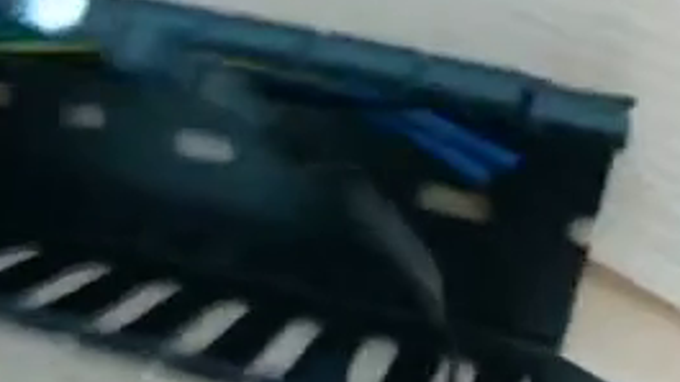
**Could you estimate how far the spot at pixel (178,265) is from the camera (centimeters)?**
16.3 cm

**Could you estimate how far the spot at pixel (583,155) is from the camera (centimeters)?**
14.5 cm

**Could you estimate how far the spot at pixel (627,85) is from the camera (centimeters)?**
14.6 cm

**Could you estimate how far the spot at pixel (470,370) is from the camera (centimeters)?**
14.8 cm

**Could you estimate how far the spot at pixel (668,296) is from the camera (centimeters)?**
14.9 cm

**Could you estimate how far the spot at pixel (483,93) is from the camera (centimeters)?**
13.7 cm

